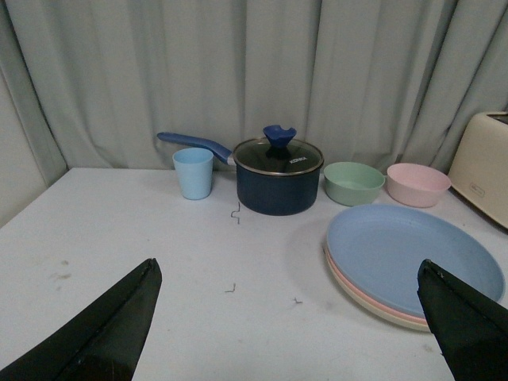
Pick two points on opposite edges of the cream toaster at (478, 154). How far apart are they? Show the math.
Physical size ≈ 18.2 cm
Edge pixels: (478, 113), (478, 208)
Size in the image = 208 - 113 = 95 px
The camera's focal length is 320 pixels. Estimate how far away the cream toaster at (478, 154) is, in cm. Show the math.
Depth = focal length · physical size / size in the image = 320 · 18.2 / 95 = 61.3 cm
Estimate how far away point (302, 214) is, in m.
0.583
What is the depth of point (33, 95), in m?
0.599
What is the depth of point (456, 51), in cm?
55.3
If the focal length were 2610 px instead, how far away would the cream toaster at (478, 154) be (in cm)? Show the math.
Depth = focal length · physical size / size in the image = 2610 · 18.2 / 95 = 500.0 cm
